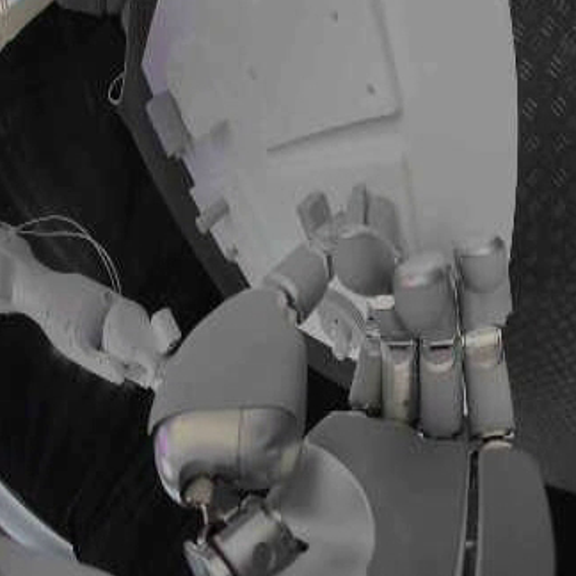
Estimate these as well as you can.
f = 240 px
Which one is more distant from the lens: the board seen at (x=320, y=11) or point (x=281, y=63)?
point (x=281, y=63)
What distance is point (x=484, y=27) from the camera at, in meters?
roughly 0.046 meters
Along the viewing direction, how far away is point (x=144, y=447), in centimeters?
roughly 134.9 centimeters
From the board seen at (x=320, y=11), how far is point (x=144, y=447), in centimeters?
roughly 183.9 centimeters
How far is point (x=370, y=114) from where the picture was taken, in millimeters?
roughly 94 millimeters
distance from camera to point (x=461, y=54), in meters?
roughly 0.057 meters
